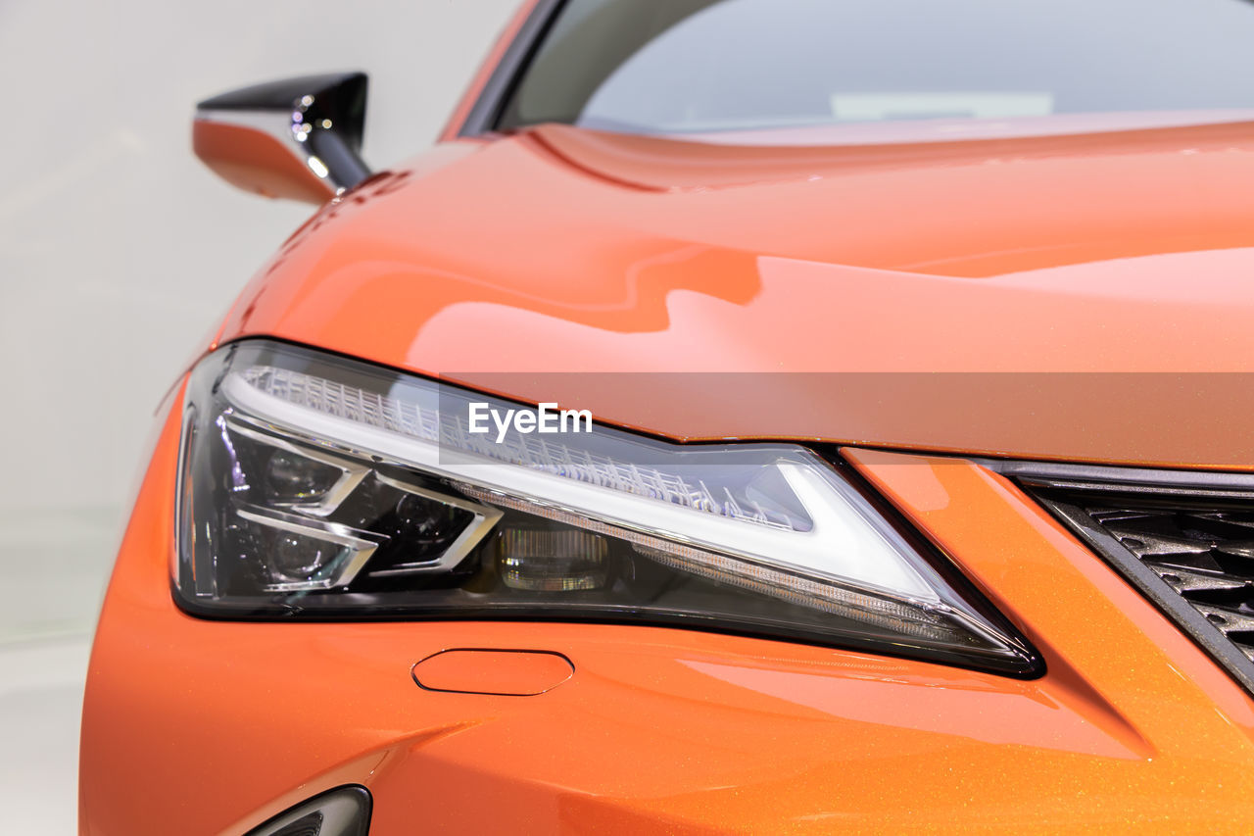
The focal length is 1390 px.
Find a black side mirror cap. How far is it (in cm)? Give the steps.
Pixel: (287, 135)
Edges: (192, 142), (363, 129)
Size in the image = √((363 - 192)² + (142 - 129)²) = 171 px
Real size ≈ 21.1 cm
Distance from the camera = focal length × real size / size in the image = 1390 × 21.1 / 171 = 171.5 cm
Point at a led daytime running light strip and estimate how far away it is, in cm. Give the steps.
Pixel: (612, 508)
Edges: (226, 392), (939, 598)
Size in the image = √((939 - 226)² + (598 - 392)²) = 742 px
Real size ≈ 47.3 cm
Distance from the camera = focal length × real size / size in the image = 1390 × 47.3 / 742 = 88.6 cm
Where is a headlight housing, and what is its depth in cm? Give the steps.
Pixel: (537, 522)
Edges: (179, 466), (1026, 642)
Size in the image = √((1026 - 179)² + (642 - 466)²) = 865 px
Real size ≈ 56.1 cm
Distance from the camera = focal length × real size / size in the image = 1390 × 56.1 / 865 = 90.1 cm
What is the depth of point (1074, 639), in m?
0.811
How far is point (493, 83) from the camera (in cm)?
185.2
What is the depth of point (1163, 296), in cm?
87.8
